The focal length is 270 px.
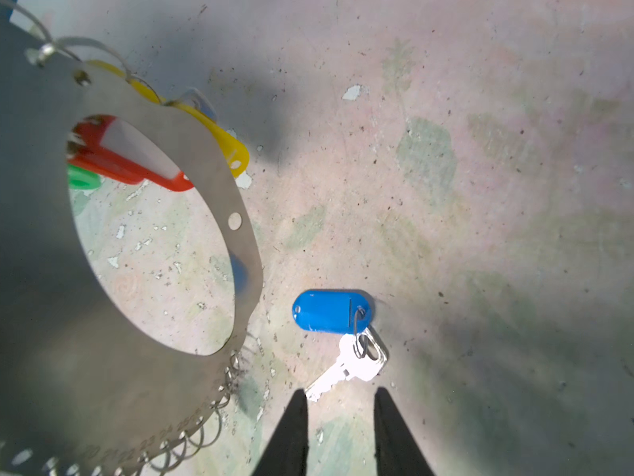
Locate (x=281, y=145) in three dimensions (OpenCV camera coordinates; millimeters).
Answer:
(-24, -60, 192)

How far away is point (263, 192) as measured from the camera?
191 millimetres

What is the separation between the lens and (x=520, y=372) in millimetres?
114

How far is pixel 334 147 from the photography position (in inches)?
6.84

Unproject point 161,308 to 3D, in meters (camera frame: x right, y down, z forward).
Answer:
(-0.117, 0.051, 0.213)

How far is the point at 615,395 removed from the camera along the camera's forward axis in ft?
0.33

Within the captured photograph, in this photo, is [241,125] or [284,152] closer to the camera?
[284,152]

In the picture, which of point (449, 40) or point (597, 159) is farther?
point (449, 40)

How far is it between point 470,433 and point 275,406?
0.10 m

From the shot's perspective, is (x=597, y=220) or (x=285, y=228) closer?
(x=597, y=220)

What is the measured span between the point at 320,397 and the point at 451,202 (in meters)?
0.12

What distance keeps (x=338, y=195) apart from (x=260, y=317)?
0.291 ft

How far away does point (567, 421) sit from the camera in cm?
10.4

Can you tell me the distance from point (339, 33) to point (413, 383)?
21.1cm

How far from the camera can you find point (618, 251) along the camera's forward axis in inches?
4.22

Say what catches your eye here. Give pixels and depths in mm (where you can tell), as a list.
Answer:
- keyring [32,288]
- counter [527,206]: 124 mm
- blue-tagged key [337,317]: 145 mm

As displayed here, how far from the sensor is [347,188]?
0.542 feet

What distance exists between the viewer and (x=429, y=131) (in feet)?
0.49
